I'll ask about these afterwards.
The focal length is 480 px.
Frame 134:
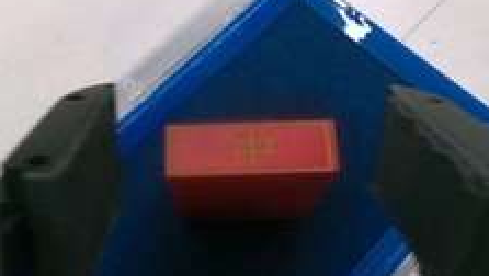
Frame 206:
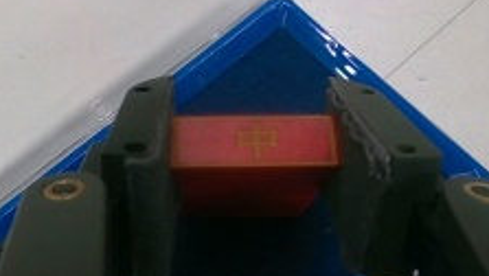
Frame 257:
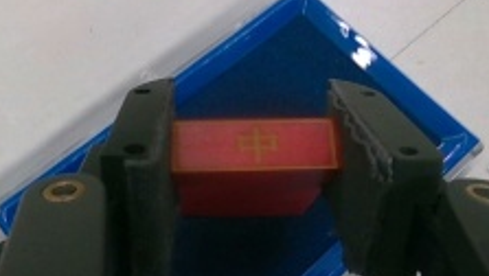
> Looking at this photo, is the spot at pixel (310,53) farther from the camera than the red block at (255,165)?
Yep
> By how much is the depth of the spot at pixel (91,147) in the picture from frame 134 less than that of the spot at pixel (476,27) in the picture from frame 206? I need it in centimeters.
8.4
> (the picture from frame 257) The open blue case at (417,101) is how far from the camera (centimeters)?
16.3
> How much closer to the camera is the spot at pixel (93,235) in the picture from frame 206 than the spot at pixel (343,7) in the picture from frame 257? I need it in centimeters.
13.2
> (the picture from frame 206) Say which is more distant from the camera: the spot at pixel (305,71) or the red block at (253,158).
spot at pixel (305,71)
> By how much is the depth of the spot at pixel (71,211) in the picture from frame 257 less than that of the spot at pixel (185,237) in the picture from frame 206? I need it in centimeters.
5.4
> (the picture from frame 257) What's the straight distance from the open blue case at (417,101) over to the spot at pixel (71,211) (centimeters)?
12.8
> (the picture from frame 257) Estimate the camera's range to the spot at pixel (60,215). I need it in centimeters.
6.8
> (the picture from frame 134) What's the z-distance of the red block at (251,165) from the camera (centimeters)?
9.5
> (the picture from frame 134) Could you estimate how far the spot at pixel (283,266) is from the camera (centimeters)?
12.4
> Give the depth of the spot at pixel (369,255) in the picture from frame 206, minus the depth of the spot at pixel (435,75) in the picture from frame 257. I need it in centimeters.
-10.1
